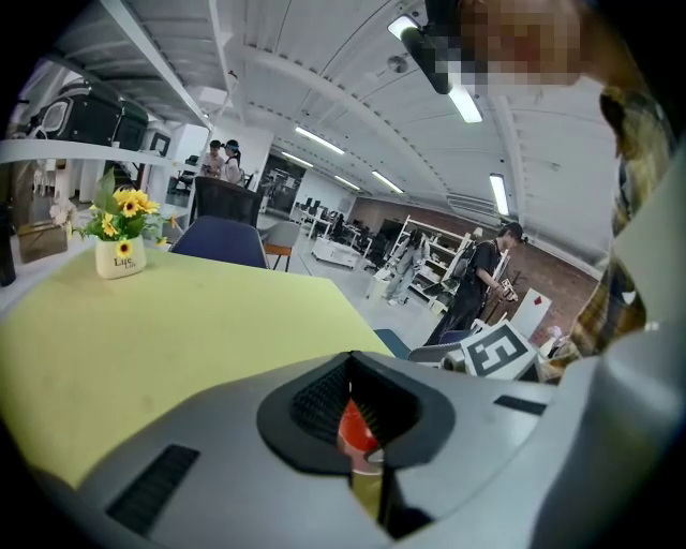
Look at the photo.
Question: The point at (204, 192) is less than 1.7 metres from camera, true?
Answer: yes

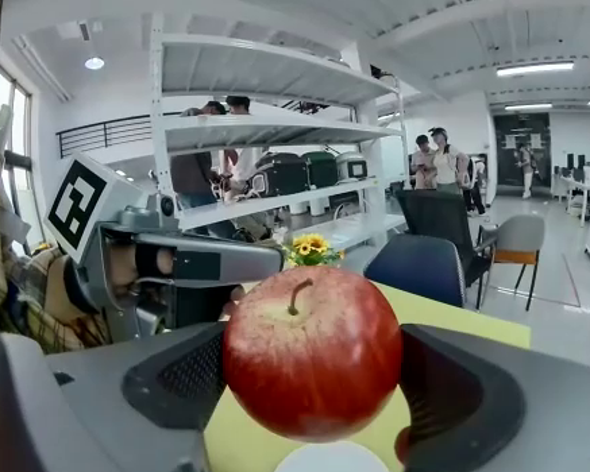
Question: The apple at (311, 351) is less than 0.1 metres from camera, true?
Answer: yes

